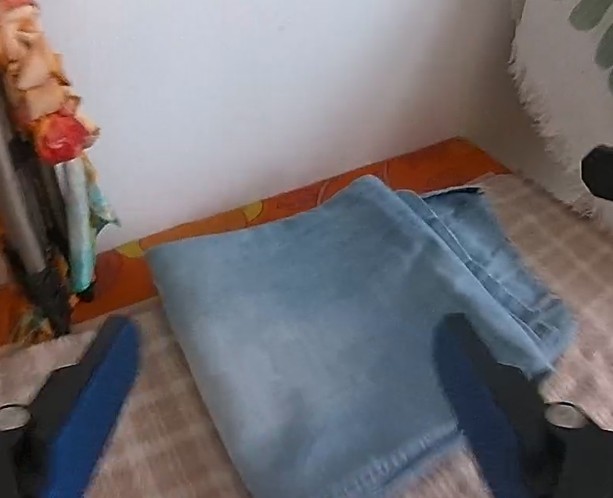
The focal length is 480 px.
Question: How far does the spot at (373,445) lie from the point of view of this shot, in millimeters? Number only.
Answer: 292

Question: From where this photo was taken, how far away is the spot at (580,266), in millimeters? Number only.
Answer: 425

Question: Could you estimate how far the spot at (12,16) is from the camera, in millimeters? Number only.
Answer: 209

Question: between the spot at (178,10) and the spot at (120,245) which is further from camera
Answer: spot at (120,245)

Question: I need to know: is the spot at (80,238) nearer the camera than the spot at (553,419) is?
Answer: No

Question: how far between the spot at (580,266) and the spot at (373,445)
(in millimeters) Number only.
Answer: 284

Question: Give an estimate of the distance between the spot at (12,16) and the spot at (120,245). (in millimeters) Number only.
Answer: 244

